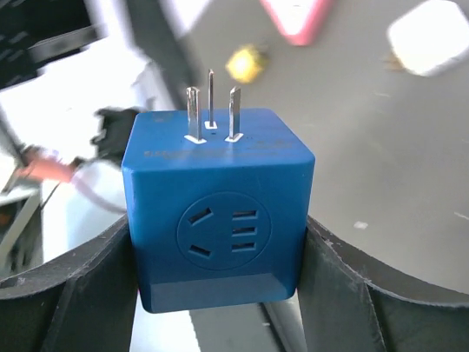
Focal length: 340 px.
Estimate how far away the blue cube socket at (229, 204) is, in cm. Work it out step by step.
Real span ≈ 5.7 cm
Endpoints: (128, 215), (310, 197)
Span in the image = √((310 - 128)² + (215 - 197)²) = 183 px
Distance = focal length · real span / span in the image = 340 · 5.7 / 183 = 10.6 cm
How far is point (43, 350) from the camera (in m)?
0.063
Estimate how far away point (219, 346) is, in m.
0.432
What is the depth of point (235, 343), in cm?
41.6
